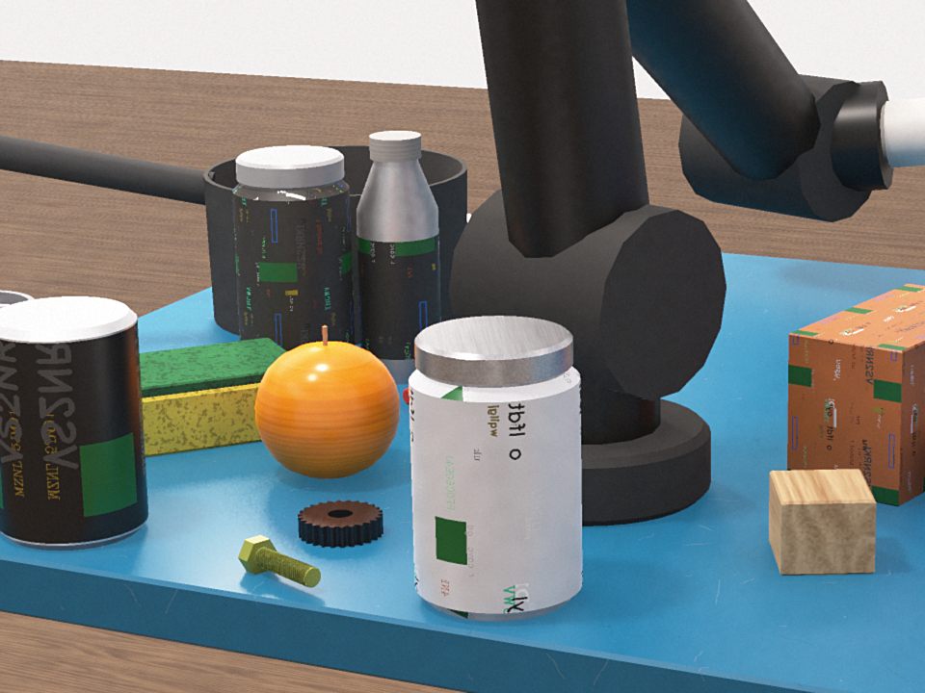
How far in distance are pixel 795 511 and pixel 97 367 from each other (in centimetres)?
33.5

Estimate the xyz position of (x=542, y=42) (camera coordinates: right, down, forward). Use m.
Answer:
(0.038, -0.142, 1.195)

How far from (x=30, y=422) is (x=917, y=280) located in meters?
0.72

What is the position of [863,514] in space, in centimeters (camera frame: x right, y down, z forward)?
(18.4, 7.7, 116.9)

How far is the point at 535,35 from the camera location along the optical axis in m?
1.19

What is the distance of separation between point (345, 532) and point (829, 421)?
9.90 inches

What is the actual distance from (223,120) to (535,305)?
4.84m

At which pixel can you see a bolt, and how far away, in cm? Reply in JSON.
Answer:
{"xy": [269, 559], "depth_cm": 118.5}

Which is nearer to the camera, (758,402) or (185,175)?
(758,402)

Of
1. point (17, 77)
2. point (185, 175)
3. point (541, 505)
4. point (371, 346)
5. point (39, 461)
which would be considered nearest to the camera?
point (541, 505)

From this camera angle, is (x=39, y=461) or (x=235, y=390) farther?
(x=235, y=390)

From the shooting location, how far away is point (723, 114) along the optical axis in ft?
5.03

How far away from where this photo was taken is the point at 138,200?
5150 millimetres

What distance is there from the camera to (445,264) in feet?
5.29

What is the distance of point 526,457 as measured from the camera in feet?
3.63

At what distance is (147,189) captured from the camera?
1.64 metres

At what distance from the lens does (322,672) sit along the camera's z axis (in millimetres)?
2736

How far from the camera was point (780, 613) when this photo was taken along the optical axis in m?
1.13
